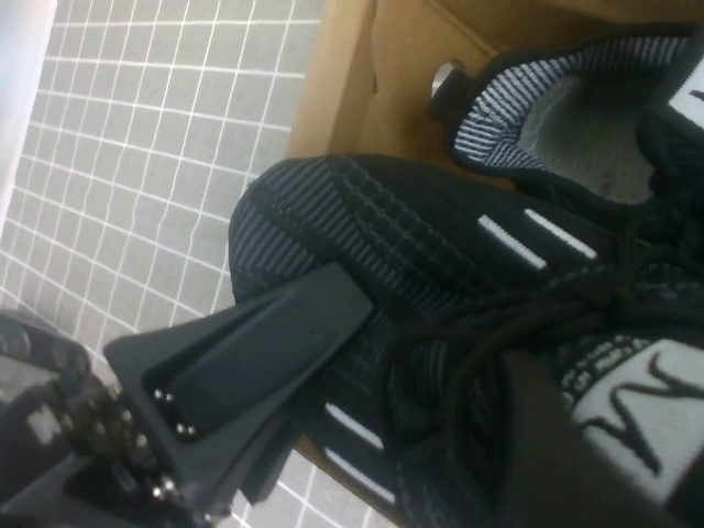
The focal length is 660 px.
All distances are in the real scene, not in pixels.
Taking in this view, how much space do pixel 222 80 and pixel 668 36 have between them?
0.397 metres

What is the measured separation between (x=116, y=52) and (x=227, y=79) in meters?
0.203

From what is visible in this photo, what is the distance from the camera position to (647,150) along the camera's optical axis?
8.17 inches

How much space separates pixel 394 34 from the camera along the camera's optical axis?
308mm

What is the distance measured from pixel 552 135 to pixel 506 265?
12.3cm

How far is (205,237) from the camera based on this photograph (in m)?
0.541

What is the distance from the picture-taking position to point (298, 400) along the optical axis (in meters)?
0.193

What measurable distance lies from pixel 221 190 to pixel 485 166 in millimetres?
312

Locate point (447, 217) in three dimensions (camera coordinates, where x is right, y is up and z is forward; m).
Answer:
(0.029, 0.015, 0.184)

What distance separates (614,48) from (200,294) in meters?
0.370

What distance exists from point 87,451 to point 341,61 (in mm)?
203

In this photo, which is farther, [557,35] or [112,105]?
[112,105]

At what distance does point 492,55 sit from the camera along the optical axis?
0.366 meters

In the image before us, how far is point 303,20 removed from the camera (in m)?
0.502

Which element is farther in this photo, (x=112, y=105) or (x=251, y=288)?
(x=112, y=105)

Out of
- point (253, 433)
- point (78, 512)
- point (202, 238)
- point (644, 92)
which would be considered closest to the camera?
point (78, 512)

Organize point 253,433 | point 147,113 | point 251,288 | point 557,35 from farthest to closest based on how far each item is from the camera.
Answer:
point 147,113, point 557,35, point 251,288, point 253,433

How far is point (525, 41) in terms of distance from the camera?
13.19 inches

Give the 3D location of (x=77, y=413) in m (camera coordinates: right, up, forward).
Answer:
(-0.059, -0.032, 0.149)

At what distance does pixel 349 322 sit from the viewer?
19.0cm

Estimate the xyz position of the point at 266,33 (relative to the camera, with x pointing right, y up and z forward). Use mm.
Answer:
(-60, 189, 529)

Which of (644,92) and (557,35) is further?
(557,35)

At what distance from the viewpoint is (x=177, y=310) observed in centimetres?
55.0
